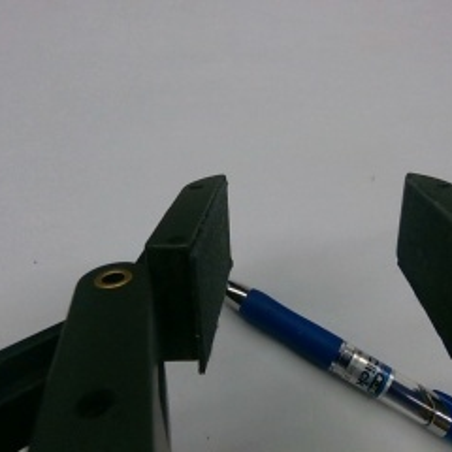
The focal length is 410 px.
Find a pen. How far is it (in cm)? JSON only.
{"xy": [434, 409], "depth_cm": 13.7}
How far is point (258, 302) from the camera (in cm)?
15.2
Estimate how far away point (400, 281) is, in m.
0.17
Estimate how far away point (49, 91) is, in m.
0.22
